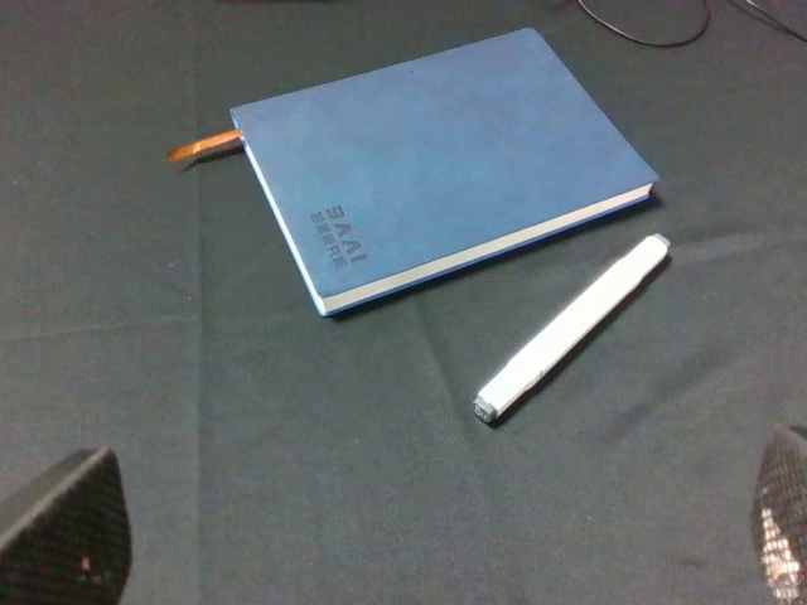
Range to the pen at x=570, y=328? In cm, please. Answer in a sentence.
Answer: The camera is separated from the pen at x=570, y=328 by 39.4 cm.
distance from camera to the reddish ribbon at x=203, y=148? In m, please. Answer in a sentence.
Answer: In this image, the depth of the reddish ribbon at x=203, y=148 is roughly 0.452 m.
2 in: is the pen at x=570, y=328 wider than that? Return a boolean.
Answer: false
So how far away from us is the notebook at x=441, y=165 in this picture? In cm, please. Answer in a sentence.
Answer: From where the picture was taken, the notebook at x=441, y=165 is about 43.7 cm away.
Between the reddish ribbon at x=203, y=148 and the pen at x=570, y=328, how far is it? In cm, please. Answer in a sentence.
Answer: Going straight from the pen at x=570, y=328 to the reddish ribbon at x=203, y=148 covers 23.6 cm.
